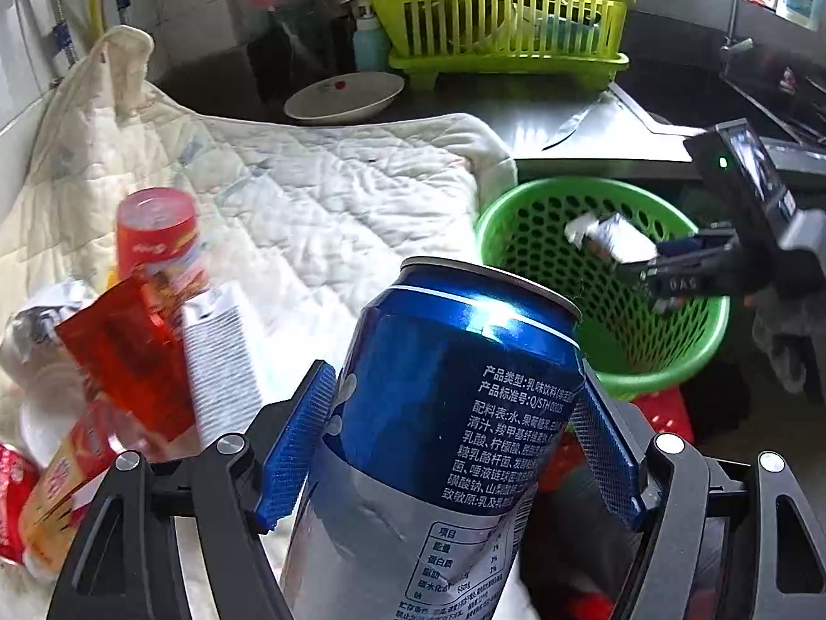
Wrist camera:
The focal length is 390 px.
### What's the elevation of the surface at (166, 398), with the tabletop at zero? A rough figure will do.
0.03 m.

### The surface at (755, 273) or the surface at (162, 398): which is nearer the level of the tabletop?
The surface at (162, 398).

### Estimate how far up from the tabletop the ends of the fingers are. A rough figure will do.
0.10 m.

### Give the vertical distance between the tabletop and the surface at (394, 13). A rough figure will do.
0.13 m.

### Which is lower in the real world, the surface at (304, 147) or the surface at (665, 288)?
The surface at (304, 147).

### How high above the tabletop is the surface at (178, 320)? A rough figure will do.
0.06 m.

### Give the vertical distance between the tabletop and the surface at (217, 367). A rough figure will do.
0.06 m.

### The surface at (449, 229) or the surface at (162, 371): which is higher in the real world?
The surface at (162, 371).

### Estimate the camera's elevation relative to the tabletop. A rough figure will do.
0.22 m.

